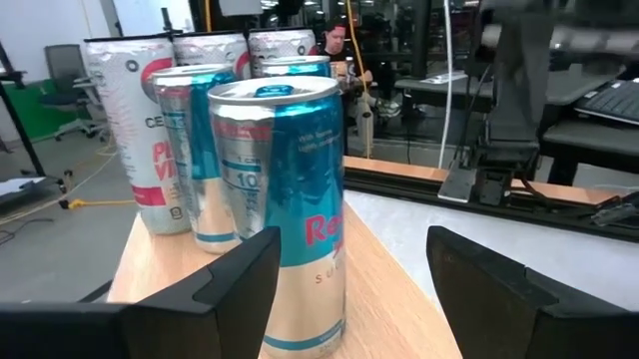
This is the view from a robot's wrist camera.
Query: Are the camera and the surface at (300, 119) separated by more than 23 cm? Return a boolean.
Result: false
Query: Estimate depth: the surface at (386, 262). (in cm) Just the number.
Result: 23.5
Query: How far off is the blue can at (285, 208) from whoever took this picture? (in cm) Just the number.
Result: 12.5
Query: Which is closer: the surface at (36, 232), the surface at (517, 304)?
Result: surface at (517, 304)
Query: Which of the surface at (285, 147) or the surface at (129, 20) is the shorter distance from the camera?
Result: surface at (285, 147)
Query: Please tell me the depth of the surface at (487, 274) as seen from the camera. (in cm) Just the number.
Result: 7.2
Query: Any idea how far the blue can at (285, 208) is from the surface at (285, 147)? (in cm) Just the number.
Result: 2.5
